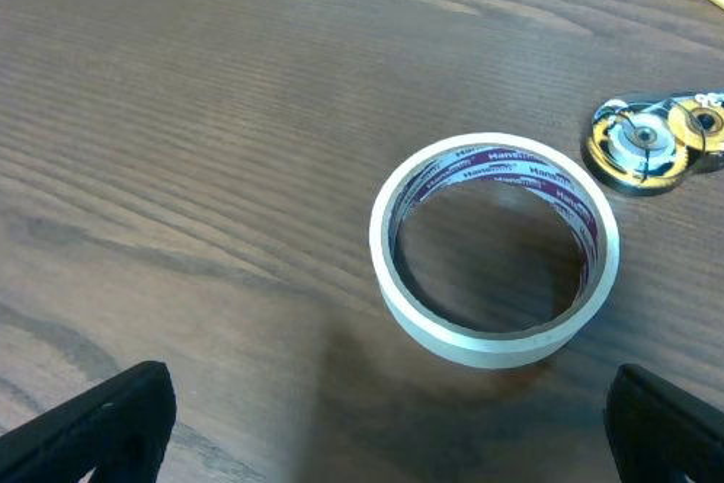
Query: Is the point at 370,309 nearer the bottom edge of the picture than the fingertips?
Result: No.
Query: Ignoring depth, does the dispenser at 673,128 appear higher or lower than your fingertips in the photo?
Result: Higher.
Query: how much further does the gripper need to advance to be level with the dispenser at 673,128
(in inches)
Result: About 5 in.
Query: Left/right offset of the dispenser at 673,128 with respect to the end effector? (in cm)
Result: 12 cm right.
